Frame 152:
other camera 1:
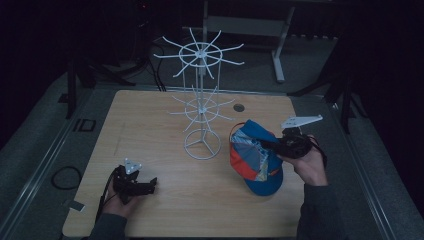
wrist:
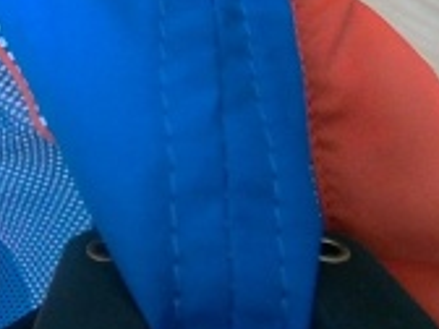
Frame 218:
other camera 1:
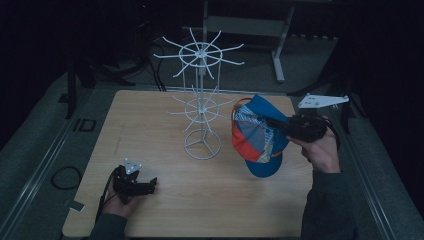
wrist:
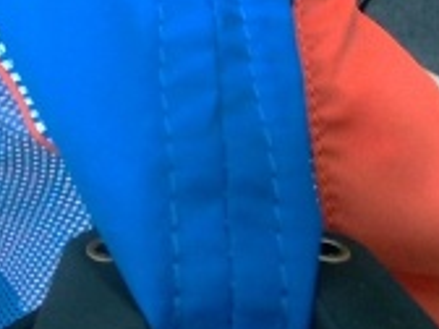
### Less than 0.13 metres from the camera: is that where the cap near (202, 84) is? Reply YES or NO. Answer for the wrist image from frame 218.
YES

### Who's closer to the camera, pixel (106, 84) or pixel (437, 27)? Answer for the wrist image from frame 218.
pixel (106, 84)

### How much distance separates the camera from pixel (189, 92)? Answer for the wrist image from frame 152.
approximately 0.074 metres

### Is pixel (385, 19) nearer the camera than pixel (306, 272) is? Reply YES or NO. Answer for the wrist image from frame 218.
NO

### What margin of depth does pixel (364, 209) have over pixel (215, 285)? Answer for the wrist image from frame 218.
approximately 0.041 metres

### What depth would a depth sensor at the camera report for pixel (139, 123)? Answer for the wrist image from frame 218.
approximately 0.073 metres

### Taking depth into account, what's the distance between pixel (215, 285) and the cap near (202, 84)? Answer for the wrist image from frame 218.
approximately 0.025 metres

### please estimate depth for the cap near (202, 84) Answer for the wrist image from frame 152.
approximately 0.075 metres

